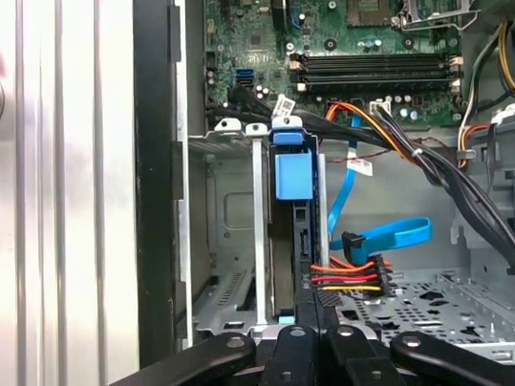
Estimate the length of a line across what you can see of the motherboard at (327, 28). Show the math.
True span ≈ 23.8 cm
Edges: (205, 28), (456, 28)
Span in the image = 456 - 205 = 251 px
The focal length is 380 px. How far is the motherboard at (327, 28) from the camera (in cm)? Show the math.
Distance = focal length * true span / span in the image = 380 * 23.8 / 251 = 36.0 cm
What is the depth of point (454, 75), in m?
0.345
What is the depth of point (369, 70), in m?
0.354
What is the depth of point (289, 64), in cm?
36.1
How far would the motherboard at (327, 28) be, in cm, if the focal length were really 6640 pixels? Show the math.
Distance = focal length * true span / span in the image = 6640 * 23.8 / 251 = 629.6 cm
